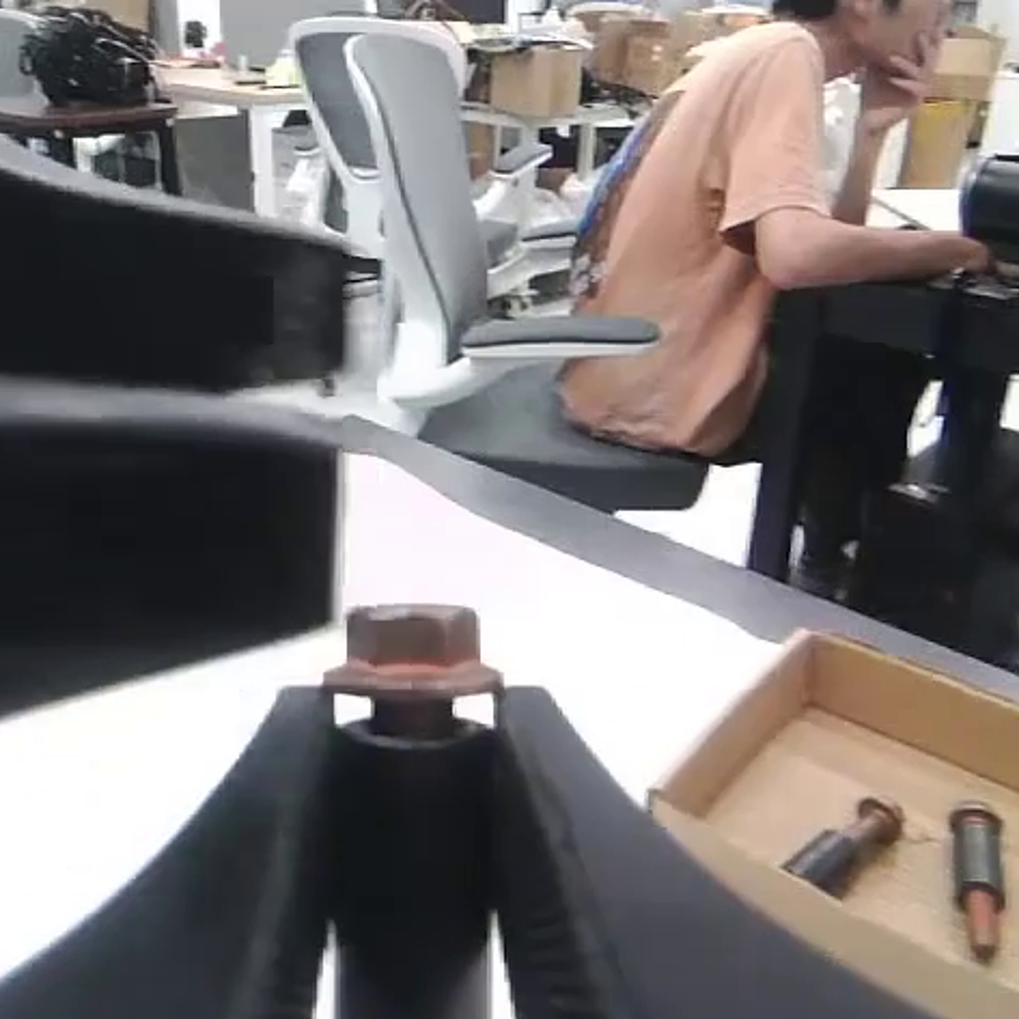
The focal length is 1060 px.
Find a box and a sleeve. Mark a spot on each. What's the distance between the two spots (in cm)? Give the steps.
Box: pixel (533, 85), depth ≈ 324.2 cm
Sleeve: pixel (772, 134), depth ≈ 127.2 cm
Gap across the image ≈ 77.4 cm
Depth gap = 324.2 − 127.2 = 197.0 cm
Distance = √(gap across the image² + depth gap²) = √(77.4² + 197.0²) = 211.7 cm
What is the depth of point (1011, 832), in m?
0.45
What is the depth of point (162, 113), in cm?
200.6
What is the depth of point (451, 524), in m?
0.70
